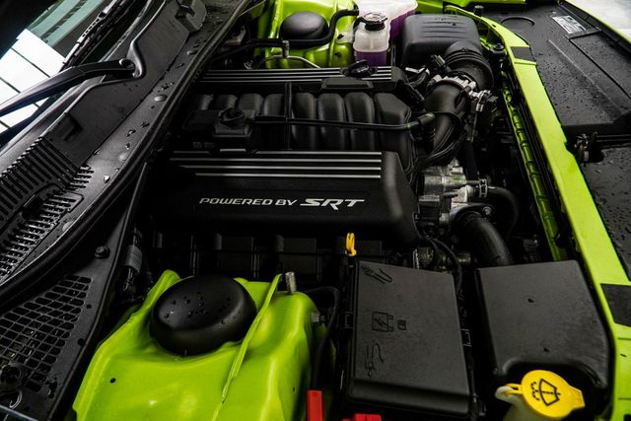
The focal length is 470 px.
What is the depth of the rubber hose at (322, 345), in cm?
75.0
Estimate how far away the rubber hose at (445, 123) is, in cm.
107.0
